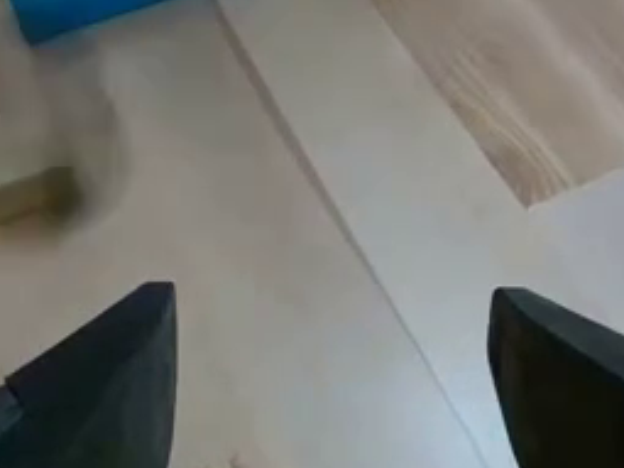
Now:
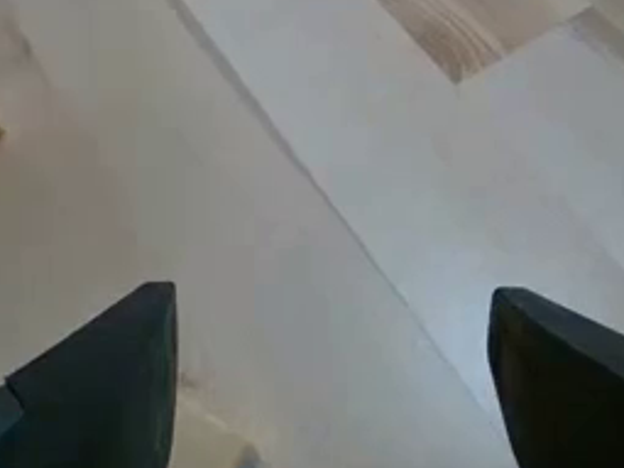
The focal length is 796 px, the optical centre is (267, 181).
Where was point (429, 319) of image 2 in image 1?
[483, 439]
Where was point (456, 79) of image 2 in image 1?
[526, 203]
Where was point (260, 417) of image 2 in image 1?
out of view
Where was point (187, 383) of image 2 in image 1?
[236, 466]
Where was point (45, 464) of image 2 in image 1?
on the gripper
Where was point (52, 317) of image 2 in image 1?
hidden
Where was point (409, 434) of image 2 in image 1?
out of view
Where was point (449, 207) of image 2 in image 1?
hidden
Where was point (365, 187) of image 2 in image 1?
[431, 298]
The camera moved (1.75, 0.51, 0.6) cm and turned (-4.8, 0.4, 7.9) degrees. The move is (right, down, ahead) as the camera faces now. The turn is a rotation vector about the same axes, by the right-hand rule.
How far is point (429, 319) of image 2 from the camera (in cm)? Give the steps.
In image 1: (483, 439)
Lens distortion: small
Corrected for the turn = (483, 439) rotated by (4.8, -0.4, -7.9) degrees = (501, 336)
Disparity in x = 501 - 429 = 72 px
Pixels from centre = 501 - 267 = 234 px
Depth = (focal length * move right - pixels from centre * move ahead) / disparity = (796 * 1.75 - 234 * 0.6) / 72 = (1393 - 140.4) / 72 = 1252.6 / 72 = 17.4 cm
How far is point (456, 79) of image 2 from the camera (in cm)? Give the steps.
In image 1: (526, 203)
Lens distortion: small
Corrected for the turn = (526, 203) rotated by (4.8, -0.4, -7.9) degrees = (517, 101)
Disparity in x = 517 - 456 = 61 px
Pixels from centre = 517 - 267 = 250 px
Depth = (focal length * move right - pixels from centre * move ahead) / disparity = (796 * 1.75 - 250 * 0.6) / 61 = (1393 - 150) / 61 = 1243 / 61 = 20.4 cm
